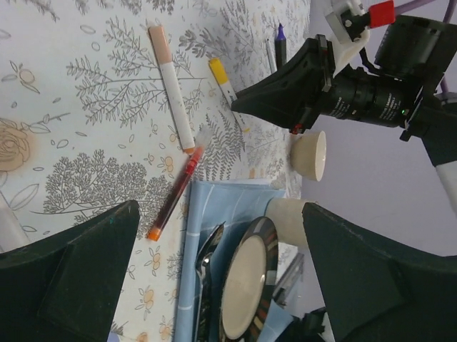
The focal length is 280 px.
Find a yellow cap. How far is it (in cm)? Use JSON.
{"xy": [216, 65], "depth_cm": 33.2}
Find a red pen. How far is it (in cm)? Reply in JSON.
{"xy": [203, 137], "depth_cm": 31.8}
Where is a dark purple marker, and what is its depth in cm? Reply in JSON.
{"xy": [280, 42], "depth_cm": 49.5}
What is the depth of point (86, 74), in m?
0.193
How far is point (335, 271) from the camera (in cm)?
10.8
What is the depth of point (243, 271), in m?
0.441
